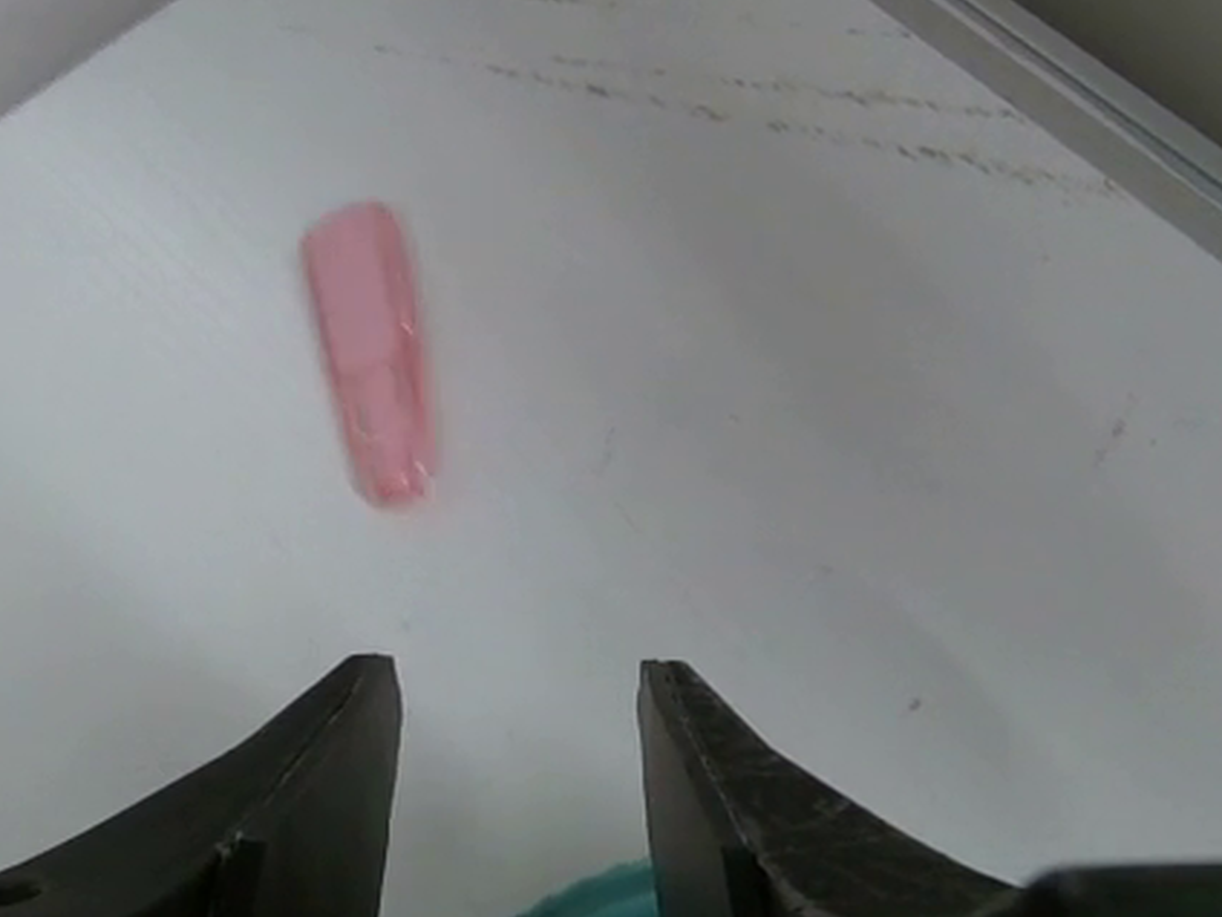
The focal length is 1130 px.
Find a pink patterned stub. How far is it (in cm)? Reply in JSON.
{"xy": [361, 281], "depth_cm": 31.4}
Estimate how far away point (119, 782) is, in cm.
27.0
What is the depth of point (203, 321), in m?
0.312
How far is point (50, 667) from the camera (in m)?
0.280
